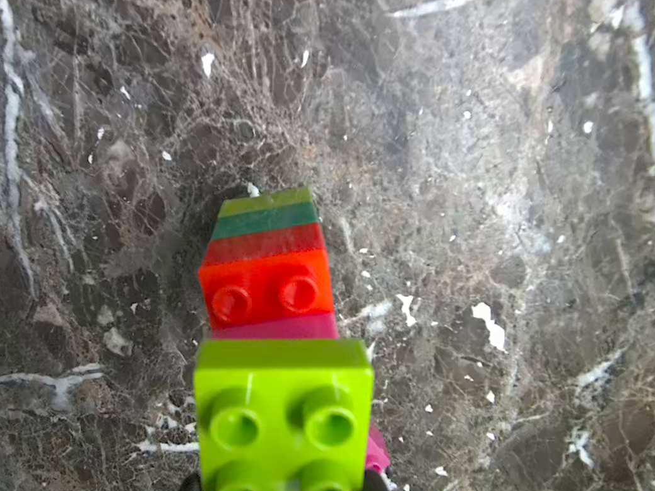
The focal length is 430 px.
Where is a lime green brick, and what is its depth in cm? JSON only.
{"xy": [279, 394], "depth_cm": 7.3}
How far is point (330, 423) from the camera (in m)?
0.074
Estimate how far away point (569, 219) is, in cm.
19.8
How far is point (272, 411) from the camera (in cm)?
7.4
